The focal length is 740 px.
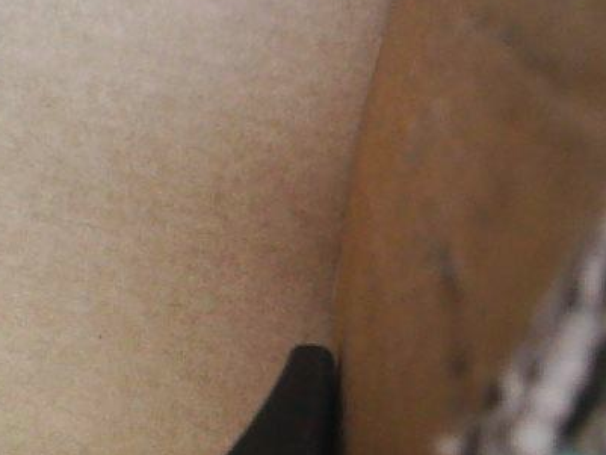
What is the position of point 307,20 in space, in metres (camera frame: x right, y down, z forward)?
(0.001, -0.038, 0.135)

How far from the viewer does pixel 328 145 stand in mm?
142

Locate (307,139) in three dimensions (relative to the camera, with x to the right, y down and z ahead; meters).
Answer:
(0.001, -0.017, 0.143)

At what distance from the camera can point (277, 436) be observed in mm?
91

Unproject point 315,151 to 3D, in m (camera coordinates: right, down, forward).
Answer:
(0.002, -0.015, 0.143)

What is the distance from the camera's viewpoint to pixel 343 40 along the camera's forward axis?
0.443ft

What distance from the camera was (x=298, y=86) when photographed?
140 mm

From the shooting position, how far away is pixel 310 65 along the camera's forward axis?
138mm

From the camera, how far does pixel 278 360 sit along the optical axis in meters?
0.160

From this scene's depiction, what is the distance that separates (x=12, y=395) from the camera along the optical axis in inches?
6.94

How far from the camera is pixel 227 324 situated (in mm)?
159

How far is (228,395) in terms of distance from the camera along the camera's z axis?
0.165 metres
